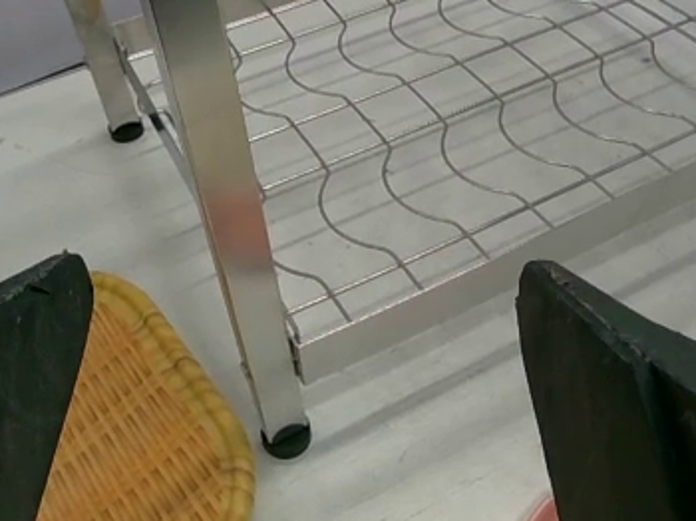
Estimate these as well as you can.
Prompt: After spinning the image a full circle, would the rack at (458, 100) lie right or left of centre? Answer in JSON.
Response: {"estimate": "right"}

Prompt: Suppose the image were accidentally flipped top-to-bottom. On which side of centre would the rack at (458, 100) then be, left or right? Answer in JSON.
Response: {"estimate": "right"}

